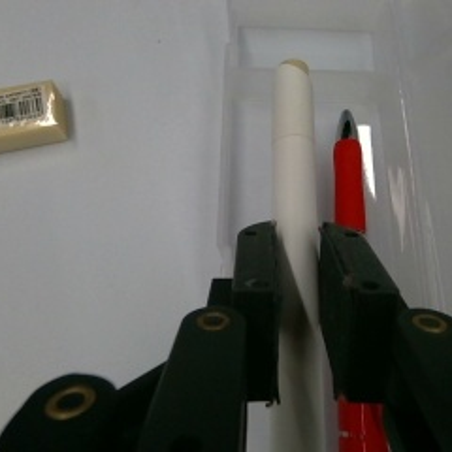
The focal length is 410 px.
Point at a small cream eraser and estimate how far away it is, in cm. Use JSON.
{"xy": [19, 117], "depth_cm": 16.1}
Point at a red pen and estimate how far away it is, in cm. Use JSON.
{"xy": [362, 428], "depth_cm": 12.4}
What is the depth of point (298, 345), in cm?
8.9
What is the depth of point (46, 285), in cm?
15.3
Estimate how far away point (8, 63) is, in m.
0.18
